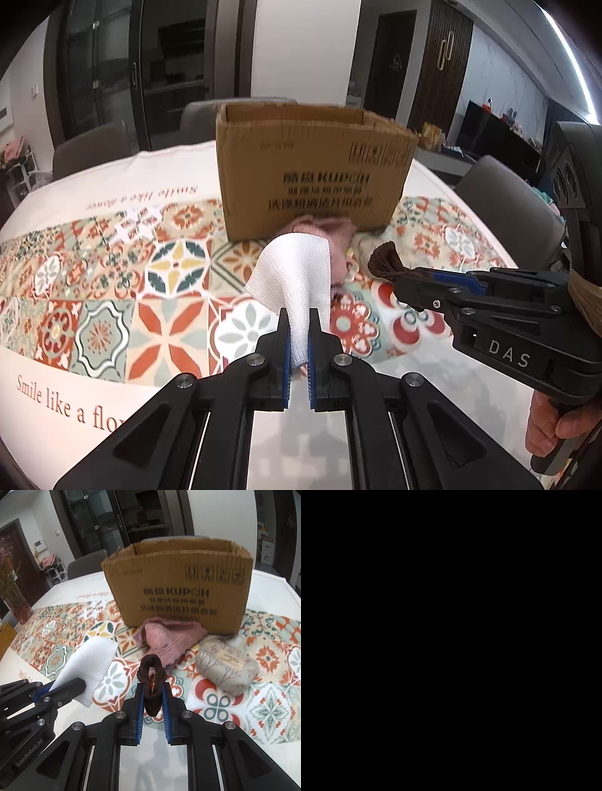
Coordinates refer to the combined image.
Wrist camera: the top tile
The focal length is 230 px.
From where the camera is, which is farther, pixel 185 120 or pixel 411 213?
pixel 185 120

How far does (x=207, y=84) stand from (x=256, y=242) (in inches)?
60.90

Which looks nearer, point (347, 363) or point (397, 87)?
point (347, 363)

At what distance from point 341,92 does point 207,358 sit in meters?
1.537

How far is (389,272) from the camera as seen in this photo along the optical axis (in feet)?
0.521

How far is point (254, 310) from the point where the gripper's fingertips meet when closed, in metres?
0.111

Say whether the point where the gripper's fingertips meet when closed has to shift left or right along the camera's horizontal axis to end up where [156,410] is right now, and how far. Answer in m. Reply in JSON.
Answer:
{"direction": "left", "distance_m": 0.040}

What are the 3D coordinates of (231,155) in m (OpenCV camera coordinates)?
(-0.065, -0.098, 0.205)

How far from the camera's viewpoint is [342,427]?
6.15 inches

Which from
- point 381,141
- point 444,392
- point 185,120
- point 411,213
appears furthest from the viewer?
point 185,120

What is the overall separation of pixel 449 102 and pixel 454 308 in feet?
10.083

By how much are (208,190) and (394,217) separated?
0.329m

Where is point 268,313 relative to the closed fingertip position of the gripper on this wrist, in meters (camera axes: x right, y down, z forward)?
(-0.031, 0.022, 0.099)

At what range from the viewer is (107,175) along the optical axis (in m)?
0.431

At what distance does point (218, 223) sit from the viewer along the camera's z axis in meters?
0.319

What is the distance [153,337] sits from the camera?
19.3 cm

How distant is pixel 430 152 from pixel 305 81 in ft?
5.200

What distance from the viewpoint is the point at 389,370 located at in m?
0.195

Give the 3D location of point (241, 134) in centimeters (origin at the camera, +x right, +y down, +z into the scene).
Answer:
(-5.3, -11.4, 19.1)

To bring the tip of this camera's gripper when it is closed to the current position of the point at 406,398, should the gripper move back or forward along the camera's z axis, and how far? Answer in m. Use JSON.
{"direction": "back", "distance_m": 0.076}

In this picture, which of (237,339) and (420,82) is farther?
(420,82)

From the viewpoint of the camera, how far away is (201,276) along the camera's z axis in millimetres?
253

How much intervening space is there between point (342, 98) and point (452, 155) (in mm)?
1703

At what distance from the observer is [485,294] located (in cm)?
11.1

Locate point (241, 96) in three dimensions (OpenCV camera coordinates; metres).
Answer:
(-0.336, -0.946, 1.098)

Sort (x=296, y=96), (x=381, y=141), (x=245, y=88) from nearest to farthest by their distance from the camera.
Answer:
(x=381, y=141) < (x=245, y=88) < (x=296, y=96)

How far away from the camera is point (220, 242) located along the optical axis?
0.962ft
